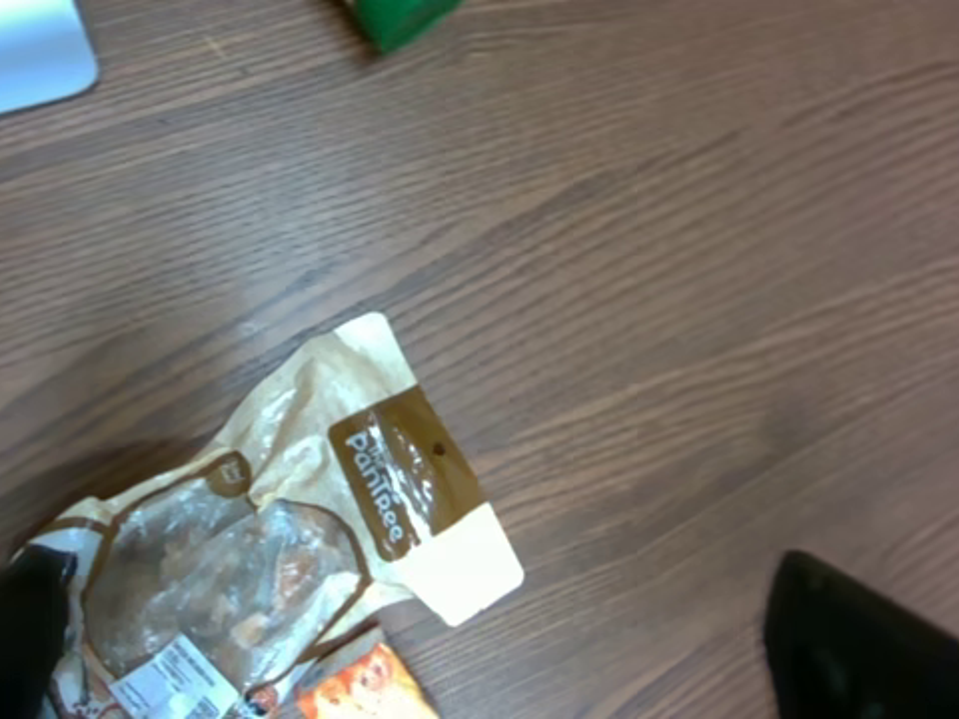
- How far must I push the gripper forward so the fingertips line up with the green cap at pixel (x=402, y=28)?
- Something like 28.5 centimeters.
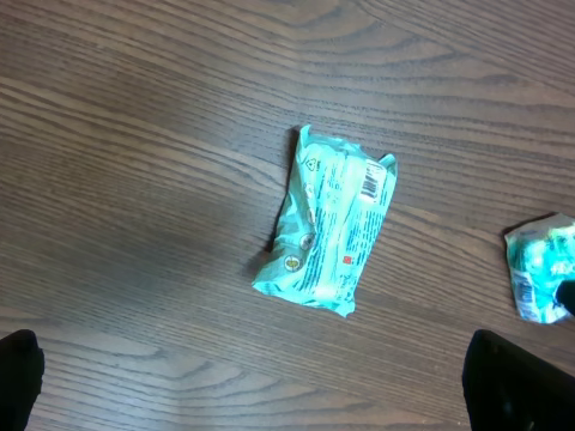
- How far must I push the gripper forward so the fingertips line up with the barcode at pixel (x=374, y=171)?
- Something like 18.9 centimeters.
